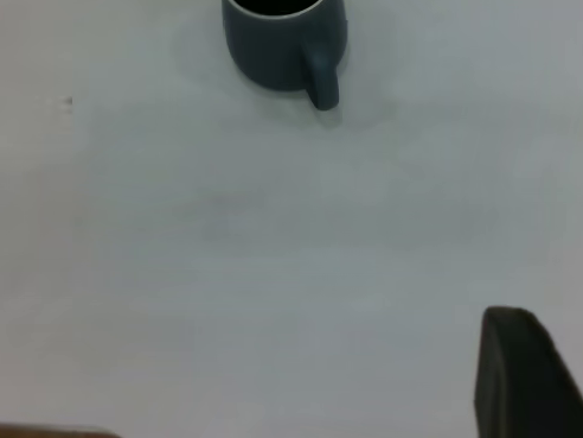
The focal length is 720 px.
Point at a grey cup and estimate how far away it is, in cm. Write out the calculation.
Pixel: (276, 35)
Edge pixels: (223, 23), (346, 23)
Span in the image = 346 - 223 = 123 px
True span: about 9.3 cm
Depth = focal length * true span / span in the image = 720 * 9.3 / 123 = 54.4 cm
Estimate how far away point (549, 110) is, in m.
0.55
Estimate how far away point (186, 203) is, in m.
0.53
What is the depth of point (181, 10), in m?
0.62
